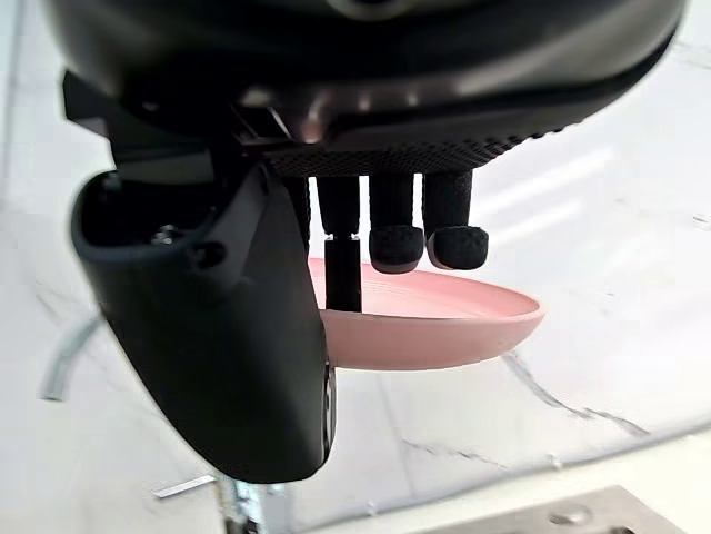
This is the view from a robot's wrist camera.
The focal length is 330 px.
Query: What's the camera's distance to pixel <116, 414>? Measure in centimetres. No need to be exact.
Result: Depth: 53 cm.
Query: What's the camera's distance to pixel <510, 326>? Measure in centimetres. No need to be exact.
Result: Depth: 12 cm.
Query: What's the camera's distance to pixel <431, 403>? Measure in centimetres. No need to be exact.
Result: Depth: 41 cm.
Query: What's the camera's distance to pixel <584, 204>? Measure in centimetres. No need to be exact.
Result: Depth: 42 cm.
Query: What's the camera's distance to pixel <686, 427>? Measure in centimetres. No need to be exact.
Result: Depth: 33 cm.
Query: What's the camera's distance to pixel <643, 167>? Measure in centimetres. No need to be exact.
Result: Depth: 41 cm.
